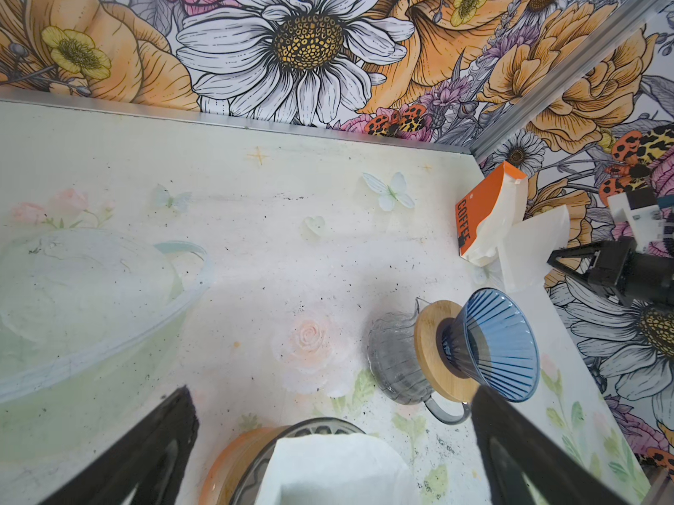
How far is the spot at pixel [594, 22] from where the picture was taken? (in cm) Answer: 53.1
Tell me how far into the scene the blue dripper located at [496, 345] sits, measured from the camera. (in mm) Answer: 312
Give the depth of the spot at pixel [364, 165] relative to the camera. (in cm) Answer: 54.6
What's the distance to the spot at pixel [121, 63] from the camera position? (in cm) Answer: 36.2
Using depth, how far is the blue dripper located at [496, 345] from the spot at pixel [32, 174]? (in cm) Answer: 53.4
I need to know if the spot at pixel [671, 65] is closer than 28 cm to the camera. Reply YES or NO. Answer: NO
